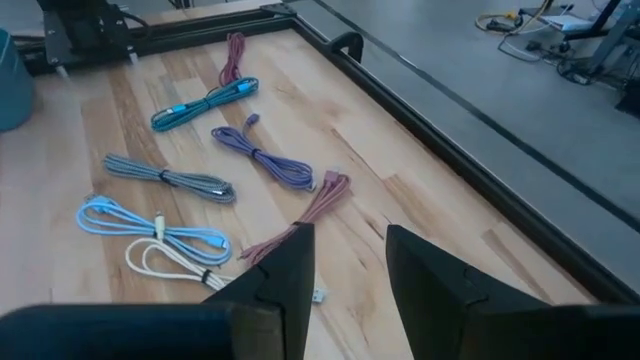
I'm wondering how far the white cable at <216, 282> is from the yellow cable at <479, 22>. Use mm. 3311 millimetres
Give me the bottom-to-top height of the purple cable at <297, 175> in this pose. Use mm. 15 millimetres
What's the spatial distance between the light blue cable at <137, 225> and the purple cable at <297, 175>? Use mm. 179 millimetres
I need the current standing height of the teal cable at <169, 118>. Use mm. 18 millimetres
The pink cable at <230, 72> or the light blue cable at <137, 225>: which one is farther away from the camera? the pink cable
